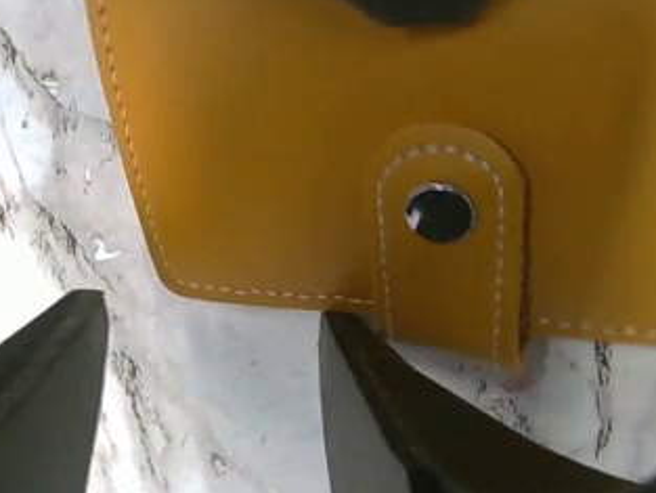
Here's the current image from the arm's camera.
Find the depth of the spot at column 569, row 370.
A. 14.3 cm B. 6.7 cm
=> A
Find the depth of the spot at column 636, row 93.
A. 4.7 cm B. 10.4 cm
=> B
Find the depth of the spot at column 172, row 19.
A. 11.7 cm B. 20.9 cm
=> A
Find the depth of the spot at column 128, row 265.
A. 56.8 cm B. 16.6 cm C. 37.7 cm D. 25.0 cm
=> B
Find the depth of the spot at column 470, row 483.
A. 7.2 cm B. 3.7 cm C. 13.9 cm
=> A
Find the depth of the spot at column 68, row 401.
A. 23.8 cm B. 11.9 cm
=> B
